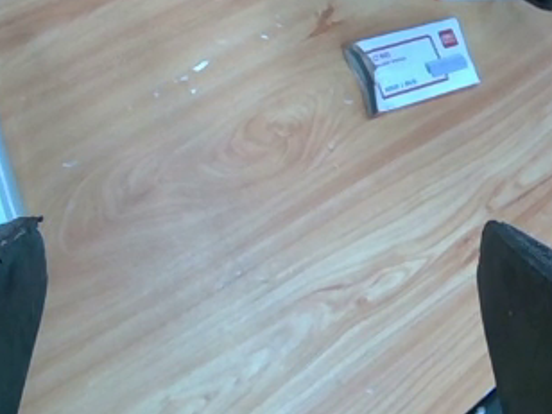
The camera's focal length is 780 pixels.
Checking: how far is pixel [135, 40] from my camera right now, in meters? About 0.359 meters from the camera.
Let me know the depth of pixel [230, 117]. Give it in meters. About 0.369 meters.
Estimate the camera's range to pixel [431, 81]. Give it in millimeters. It's 401 millimeters away.
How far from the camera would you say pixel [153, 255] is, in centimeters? 34.5 centimeters, roughly.
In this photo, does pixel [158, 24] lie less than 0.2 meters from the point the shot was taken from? No
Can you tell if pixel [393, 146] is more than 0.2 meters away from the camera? Yes
